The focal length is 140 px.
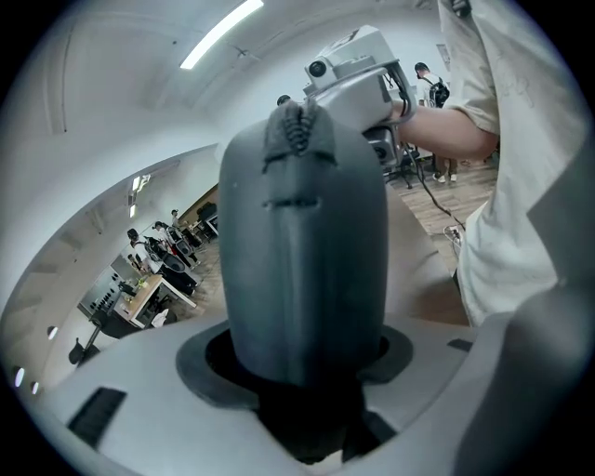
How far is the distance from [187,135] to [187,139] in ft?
0.381

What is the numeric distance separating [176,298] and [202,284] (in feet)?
3.105

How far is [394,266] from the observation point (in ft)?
0.978

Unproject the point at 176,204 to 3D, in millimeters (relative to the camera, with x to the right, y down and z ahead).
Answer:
(-4580, -1246, 4345)

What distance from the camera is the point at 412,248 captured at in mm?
305

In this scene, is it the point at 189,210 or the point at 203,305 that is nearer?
the point at 203,305

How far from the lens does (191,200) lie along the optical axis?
13.734 feet

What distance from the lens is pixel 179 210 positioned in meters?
4.570

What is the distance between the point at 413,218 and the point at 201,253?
513.8 cm

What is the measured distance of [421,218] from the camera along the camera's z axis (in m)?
1.204

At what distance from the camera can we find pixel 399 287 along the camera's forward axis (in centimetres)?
25.4

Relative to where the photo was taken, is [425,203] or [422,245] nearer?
[422,245]

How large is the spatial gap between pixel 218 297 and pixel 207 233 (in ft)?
17.518

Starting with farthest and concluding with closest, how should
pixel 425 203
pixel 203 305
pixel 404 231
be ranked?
1. pixel 203 305
2. pixel 425 203
3. pixel 404 231

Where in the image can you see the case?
(303, 251)

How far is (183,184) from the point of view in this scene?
3792 mm

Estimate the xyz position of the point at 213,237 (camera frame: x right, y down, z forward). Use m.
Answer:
(-3.103, 0.039, 4.844)

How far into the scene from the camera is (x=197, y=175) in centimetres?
352.5
